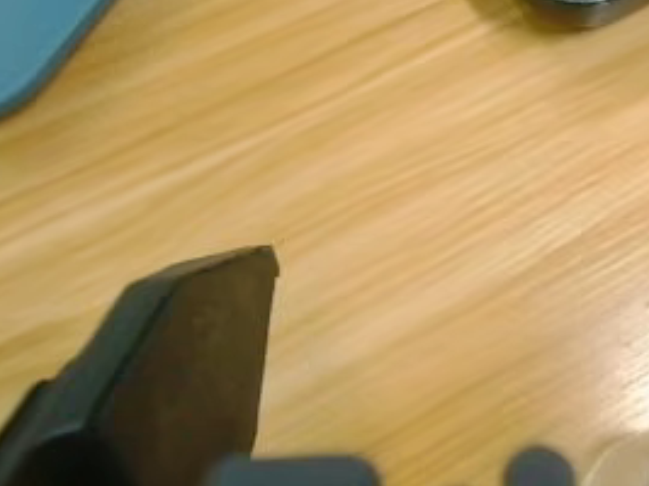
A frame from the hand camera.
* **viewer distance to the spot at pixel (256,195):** 11 inches.
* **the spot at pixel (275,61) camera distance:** 11 inches.
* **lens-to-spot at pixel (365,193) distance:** 11 inches.
